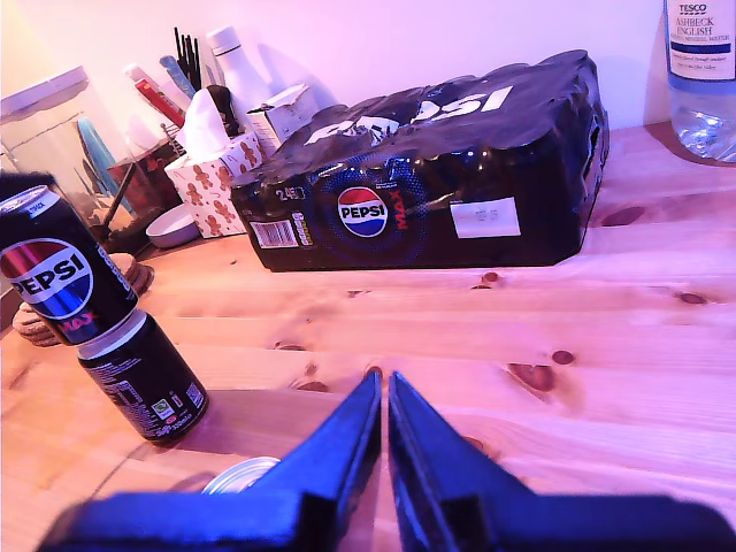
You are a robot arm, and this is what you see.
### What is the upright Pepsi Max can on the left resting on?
It is resting on top of another can.

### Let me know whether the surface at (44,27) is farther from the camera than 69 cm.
Yes

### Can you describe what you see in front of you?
My closed gripper is over a wooden table with stacked cans, a large wrapped pack of Pepsi Max, a tissue box, a water bottle and some clutter at the back.

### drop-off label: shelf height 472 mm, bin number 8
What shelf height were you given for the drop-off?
472 mm

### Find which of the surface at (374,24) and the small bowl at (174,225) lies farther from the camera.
The small bowl at (174,225)

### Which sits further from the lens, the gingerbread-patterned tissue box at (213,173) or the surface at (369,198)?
The gingerbread-patterned tissue box at (213,173)

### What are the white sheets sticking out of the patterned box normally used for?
Wiping or blowing your nose

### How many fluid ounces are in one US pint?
16 fluid ounces

